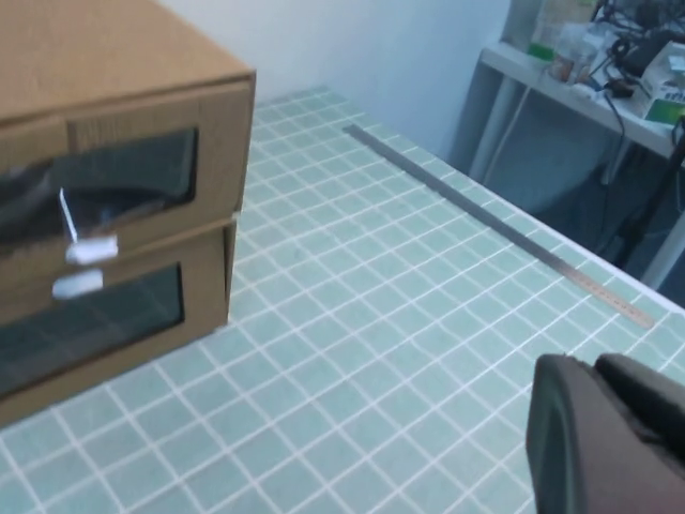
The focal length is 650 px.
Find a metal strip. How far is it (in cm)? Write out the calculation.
Position in the image: (503, 224)
Edge pixels: (347, 126), (652, 326)
Span in the image = √((652 - 347)² + (326 - 126)²) = 365 px
Physical span ≈ 51.0 cm
Depth = focal length × physical span / span in the image = 650 × 51.0 / 365 = 90.8 cm
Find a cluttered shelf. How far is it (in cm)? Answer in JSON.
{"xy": [598, 75], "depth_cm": 128.0}
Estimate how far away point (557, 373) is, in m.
0.107
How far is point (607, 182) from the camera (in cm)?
228.2
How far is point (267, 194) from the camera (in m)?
0.840
